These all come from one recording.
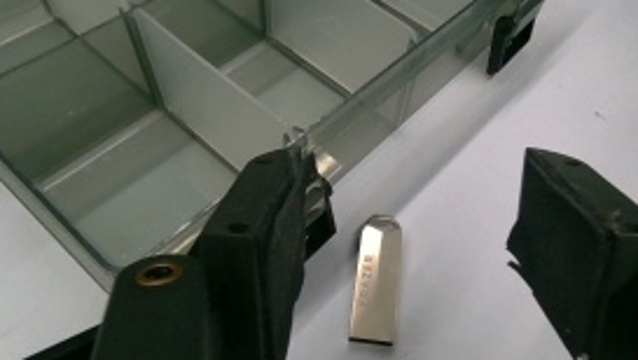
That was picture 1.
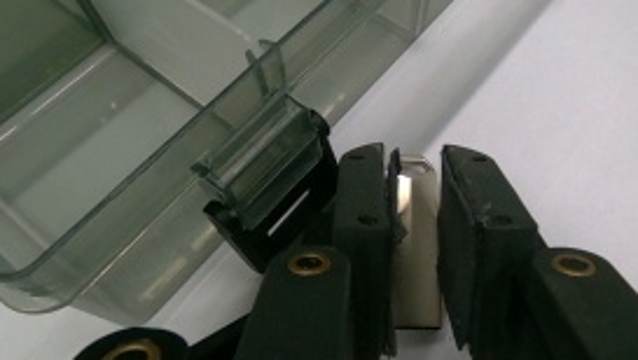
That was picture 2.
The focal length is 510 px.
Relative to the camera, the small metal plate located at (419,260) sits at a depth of 0.092 metres.
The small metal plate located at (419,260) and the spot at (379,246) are 0.024 metres apart.
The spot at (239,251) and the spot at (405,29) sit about 0.066 metres from each other.
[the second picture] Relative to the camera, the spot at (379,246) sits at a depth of 0.071 metres.
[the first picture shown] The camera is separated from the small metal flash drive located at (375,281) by 0.142 metres.
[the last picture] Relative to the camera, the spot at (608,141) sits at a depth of 0.116 metres.
